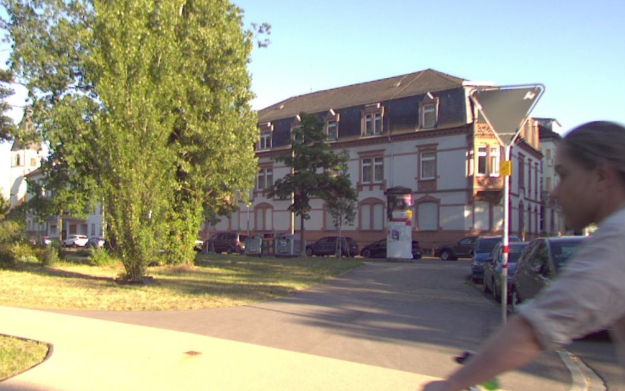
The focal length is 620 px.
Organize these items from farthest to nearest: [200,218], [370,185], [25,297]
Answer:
[370,185]
[200,218]
[25,297]

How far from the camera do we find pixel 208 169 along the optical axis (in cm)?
2158

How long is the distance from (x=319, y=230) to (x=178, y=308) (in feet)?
145

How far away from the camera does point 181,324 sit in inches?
371

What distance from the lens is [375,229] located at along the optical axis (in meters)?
52.2

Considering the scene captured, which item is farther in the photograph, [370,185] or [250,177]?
[370,185]

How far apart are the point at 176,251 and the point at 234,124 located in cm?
483

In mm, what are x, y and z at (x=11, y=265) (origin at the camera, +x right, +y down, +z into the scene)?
(-10305, 2312, 19854)

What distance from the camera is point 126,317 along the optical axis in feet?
32.8

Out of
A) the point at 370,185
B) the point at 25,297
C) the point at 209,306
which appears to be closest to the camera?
the point at 209,306

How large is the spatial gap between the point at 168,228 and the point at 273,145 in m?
43.3

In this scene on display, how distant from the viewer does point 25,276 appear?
17.2 metres

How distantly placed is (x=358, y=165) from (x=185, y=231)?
3258cm

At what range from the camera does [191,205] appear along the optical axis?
21624 millimetres

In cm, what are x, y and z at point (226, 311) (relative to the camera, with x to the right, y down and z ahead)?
(-150, 197, 1069)

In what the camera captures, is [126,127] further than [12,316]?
Yes

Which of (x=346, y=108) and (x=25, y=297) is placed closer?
(x=25, y=297)

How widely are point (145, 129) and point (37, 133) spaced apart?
33909mm

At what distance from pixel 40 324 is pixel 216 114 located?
519 inches

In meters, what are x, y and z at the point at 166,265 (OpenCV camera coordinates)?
(-5.18, 2.41, 21.59)

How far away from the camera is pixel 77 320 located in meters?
9.53

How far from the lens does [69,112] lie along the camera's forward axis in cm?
3679

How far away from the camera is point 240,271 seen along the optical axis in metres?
22.1
